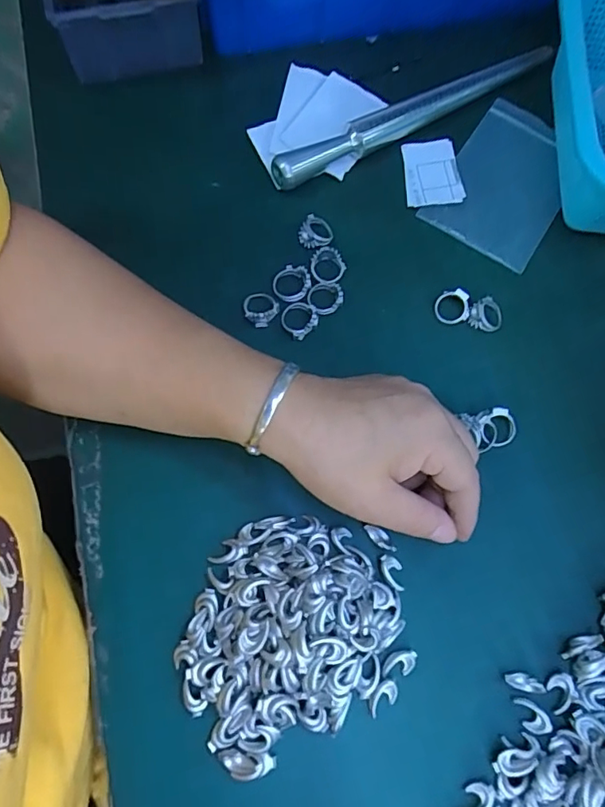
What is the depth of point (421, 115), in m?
0.350
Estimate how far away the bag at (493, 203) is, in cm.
36.1
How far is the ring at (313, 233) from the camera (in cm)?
33.7
